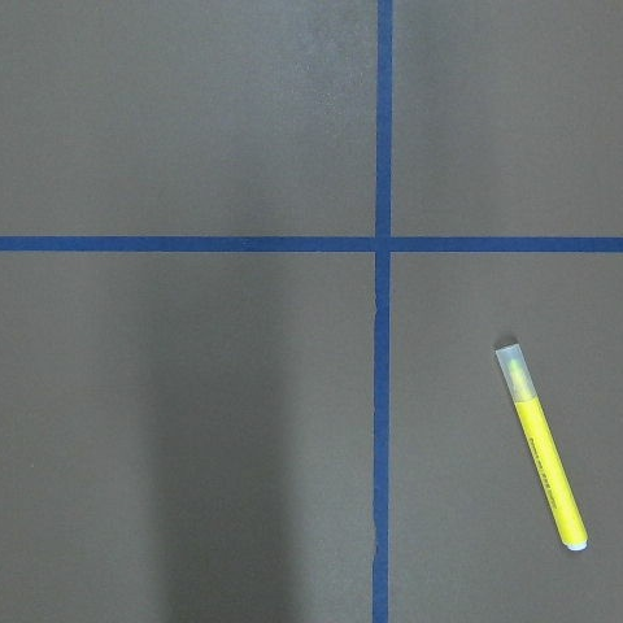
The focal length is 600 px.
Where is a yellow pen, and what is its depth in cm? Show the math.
Position in the image: (510, 357)
Opposite edges: (506, 346), (578, 549)
Span in pixels = sqrt((578 - 506)^2 + (549 - 346)^2) = 215 px
Real span: about 13.4 cm
Depth = focal length * real span / span in pixels = 600 * 13.4 / 215 = 37.4 cm
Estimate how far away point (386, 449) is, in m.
0.392
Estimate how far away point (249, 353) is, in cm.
39.8
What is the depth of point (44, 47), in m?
0.410
